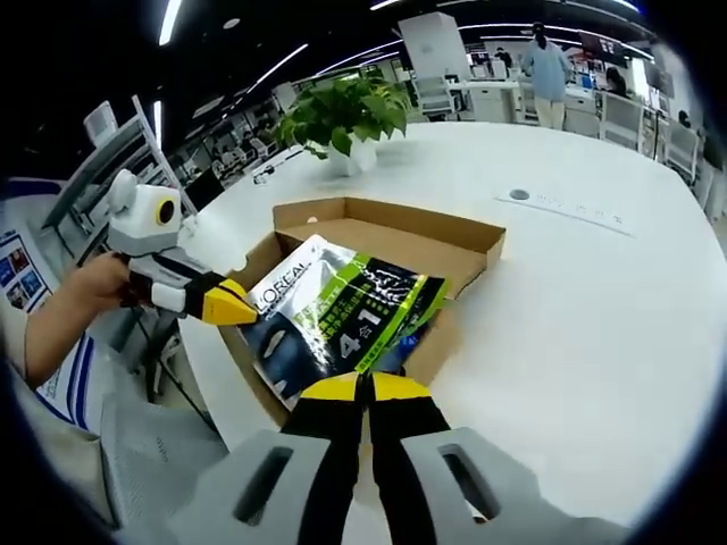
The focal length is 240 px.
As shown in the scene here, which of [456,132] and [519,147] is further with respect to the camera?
[456,132]

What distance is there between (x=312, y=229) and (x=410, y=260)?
171 millimetres

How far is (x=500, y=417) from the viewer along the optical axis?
0.530 ft

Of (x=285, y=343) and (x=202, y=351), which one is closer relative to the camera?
(x=285, y=343)

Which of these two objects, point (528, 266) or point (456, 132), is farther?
point (456, 132)

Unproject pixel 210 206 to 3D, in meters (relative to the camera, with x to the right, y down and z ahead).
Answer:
(-0.982, -0.398, 1.263)

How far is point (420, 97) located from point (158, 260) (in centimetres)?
340.8

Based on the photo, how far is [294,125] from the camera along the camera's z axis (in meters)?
0.55

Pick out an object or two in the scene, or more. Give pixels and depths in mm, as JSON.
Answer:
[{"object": "box", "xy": [454, 244], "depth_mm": 313}]

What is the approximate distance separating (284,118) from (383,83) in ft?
0.95

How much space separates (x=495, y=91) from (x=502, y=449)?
123.66 inches

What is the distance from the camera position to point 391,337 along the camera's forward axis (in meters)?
0.14

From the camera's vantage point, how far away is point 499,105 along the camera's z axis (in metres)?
2.00

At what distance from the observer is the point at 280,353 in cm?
16.6

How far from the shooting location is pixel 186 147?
14.674ft

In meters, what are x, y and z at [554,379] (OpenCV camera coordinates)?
(0.185, 0.109, 0.159)

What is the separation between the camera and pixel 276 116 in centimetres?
521.9

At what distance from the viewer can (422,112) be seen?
2.67 metres
